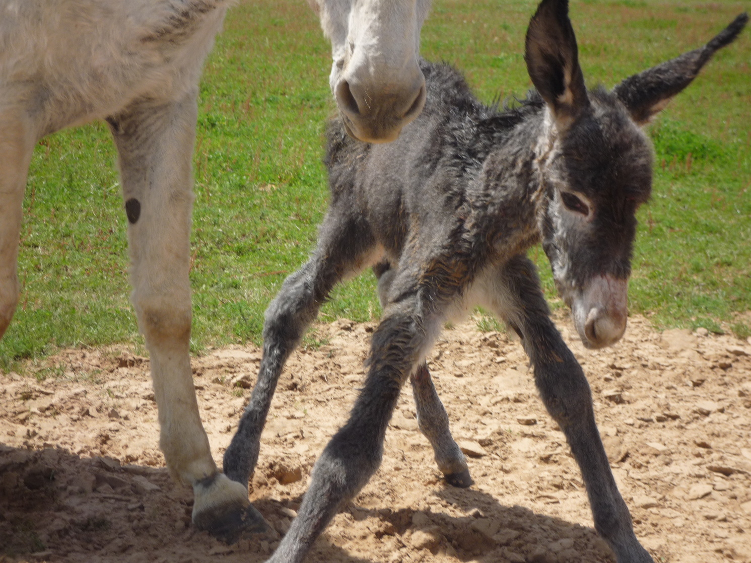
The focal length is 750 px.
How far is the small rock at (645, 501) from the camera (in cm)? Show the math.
Edge pixels: (632, 499), (658, 504)
Actual span ≈ 11.8 cm
Apparent span = √((658 − 632)² + (504 − 499)²) = 26 px
Distance from the camera = focal length × actual span ÷ apparent span = 750 × 11.8 ÷ 26 = 340.4 cm
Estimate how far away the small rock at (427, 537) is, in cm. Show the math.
Edge pixels: (409, 537), (441, 537)
Actual span ≈ 12.8 cm
Apparent span = 441 − 409 = 32 px
Distance from the camera = focal length × actual span ÷ apparent span = 750 × 12.8 ÷ 32 = 300.0 cm
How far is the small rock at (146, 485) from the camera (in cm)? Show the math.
Edge pixels: (134, 475), (158, 491)
Actual span ≈ 12.1 cm
Apparent span = √((158 − 134)² + (491 − 475)²) = 29 px
Distance from the camera = focal length × actual span ÷ apparent span = 750 × 12.1 ÷ 29 = 312.9 cm
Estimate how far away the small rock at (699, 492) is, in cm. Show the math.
Edge pixels: (688, 491), (712, 491)
Actual span ≈ 10.8 cm
Apparent span = 712 − 688 = 24 px
Distance from the camera = focal length × actual span ÷ apparent span = 750 × 10.8 ÷ 24 = 337.5 cm
